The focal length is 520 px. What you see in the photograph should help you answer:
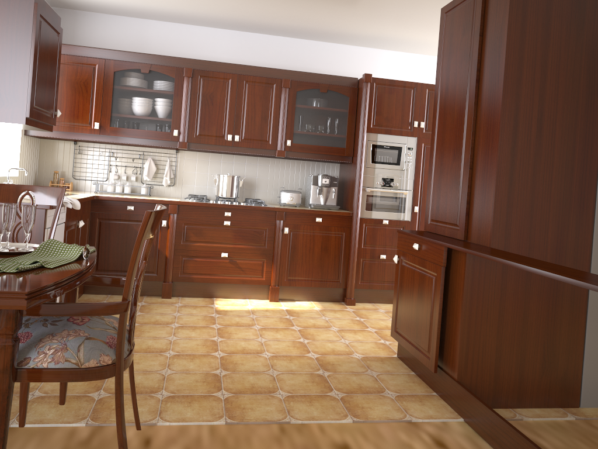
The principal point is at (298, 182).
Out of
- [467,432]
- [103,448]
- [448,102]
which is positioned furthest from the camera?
[448,102]

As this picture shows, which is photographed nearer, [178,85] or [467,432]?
[467,432]

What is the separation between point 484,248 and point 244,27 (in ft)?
10.7

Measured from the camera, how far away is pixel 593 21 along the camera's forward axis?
262 centimetres

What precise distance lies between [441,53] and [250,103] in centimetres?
187

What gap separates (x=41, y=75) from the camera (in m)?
3.11

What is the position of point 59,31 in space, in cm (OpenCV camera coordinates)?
(-158, -100, 340)

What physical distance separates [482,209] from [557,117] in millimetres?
593

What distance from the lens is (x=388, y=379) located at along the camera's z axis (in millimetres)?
2847

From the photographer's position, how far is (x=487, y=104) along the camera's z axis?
2.66 metres

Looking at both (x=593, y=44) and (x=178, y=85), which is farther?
(x=178, y=85)

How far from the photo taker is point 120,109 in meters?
4.33

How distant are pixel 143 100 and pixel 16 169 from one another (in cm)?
116

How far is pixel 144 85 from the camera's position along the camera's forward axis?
14.3 ft

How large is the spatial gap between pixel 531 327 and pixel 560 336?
0.58ft

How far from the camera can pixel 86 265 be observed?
1528mm

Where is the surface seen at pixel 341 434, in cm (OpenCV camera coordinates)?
(18, 107, 220)

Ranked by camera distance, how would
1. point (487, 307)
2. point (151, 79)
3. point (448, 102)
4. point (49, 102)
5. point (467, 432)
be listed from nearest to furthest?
1. point (467, 432)
2. point (487, 307)
3. point (448, 102)
4. point (49, 102)
5. point (151, 79)

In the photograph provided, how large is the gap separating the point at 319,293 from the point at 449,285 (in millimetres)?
2056

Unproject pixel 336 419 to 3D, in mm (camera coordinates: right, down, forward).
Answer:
(166, 1057, 2311)

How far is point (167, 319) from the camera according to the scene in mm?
3671

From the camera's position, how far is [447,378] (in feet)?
8.49

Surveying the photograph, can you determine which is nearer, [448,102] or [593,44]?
[593,44]
